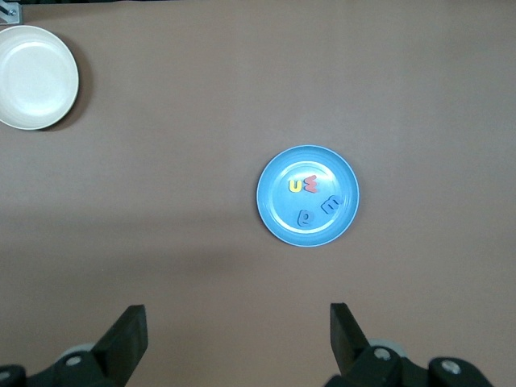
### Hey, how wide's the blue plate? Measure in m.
0.198

